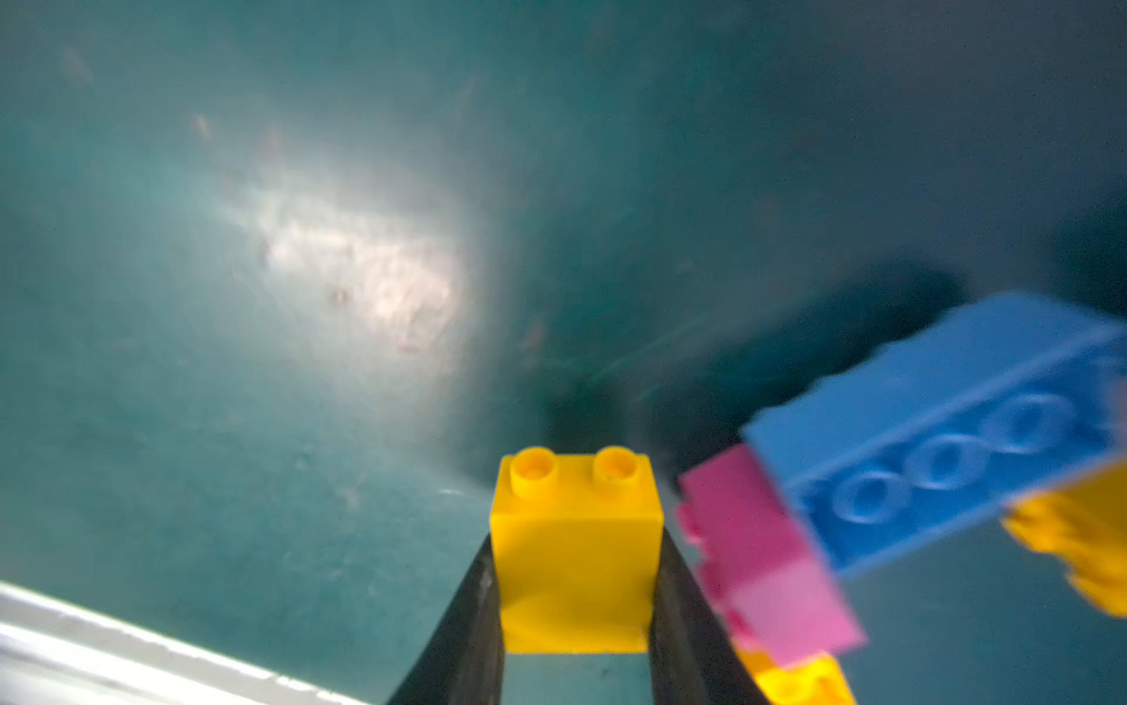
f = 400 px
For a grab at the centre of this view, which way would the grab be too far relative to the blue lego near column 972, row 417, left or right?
left
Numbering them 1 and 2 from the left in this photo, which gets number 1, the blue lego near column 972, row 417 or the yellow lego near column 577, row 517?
the yellow lego
